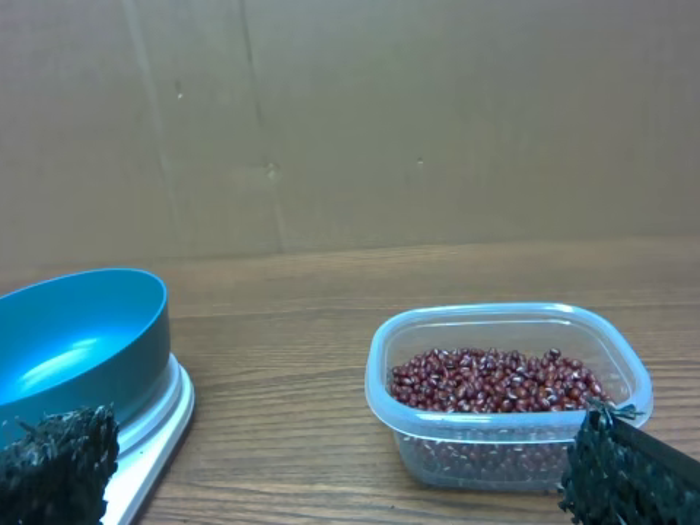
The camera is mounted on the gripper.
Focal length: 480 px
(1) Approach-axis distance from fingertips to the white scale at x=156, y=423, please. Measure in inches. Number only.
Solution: 7.1
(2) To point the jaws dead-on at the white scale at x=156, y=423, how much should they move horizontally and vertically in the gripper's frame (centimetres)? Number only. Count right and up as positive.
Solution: [-13.6, -17.1]
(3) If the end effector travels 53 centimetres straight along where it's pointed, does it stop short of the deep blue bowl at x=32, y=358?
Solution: No
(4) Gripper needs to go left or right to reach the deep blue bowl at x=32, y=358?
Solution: left
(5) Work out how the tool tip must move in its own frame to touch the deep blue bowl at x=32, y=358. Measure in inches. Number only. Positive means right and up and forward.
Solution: [-10.1, -6.2, 9.4]
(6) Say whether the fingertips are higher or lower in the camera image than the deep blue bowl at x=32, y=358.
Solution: Lower
